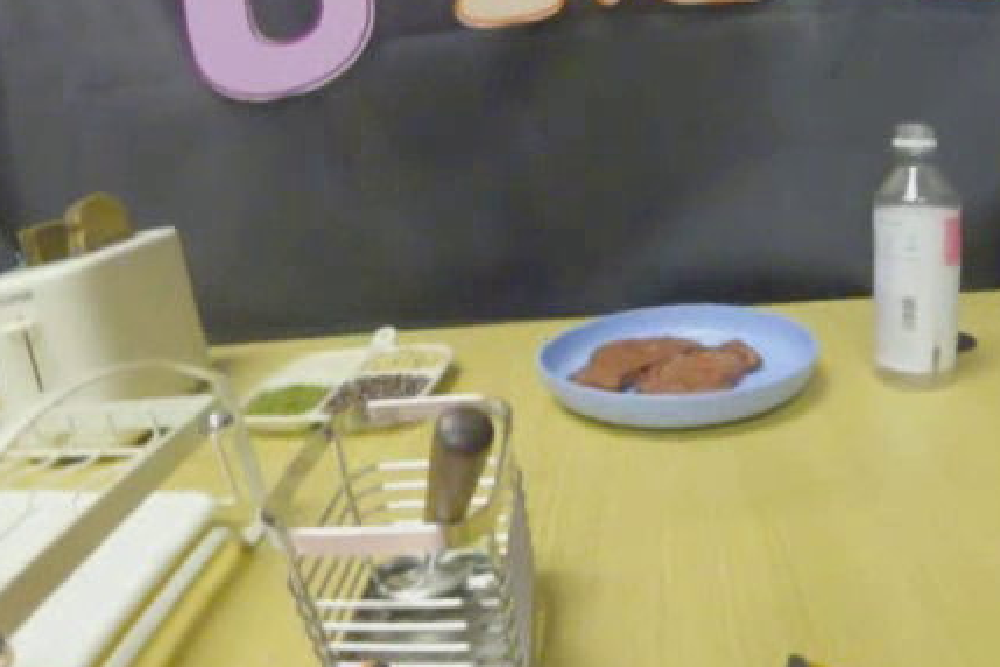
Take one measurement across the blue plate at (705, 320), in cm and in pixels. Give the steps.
Actual size: about 19.4 cm
Edges: (539, 366), (814, 366)
Size in pixels = 814 - 539 = 275 px
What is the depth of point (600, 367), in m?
0.541
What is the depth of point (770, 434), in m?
0.450
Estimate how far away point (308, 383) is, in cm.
56.9
